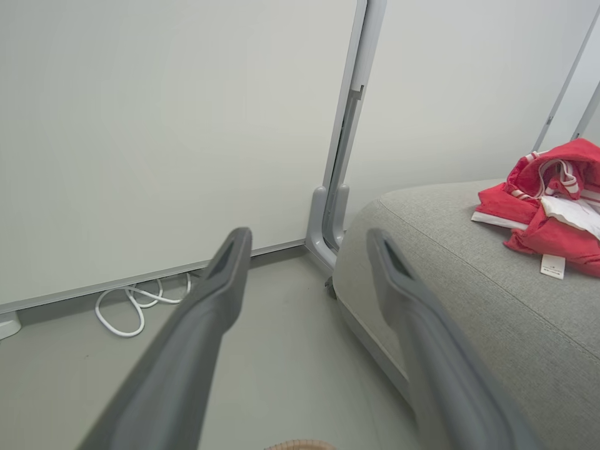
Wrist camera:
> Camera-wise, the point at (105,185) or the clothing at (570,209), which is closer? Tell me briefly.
The clothing at (570,209), it seems.
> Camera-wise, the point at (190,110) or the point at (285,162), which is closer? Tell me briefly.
The point at (190,110), it seems.
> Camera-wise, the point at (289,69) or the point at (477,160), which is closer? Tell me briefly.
The point at (289,69), it seems.
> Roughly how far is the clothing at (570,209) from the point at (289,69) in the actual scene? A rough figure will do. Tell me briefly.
approx 530 mm
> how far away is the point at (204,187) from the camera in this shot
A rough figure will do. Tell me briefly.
About 646 mm.
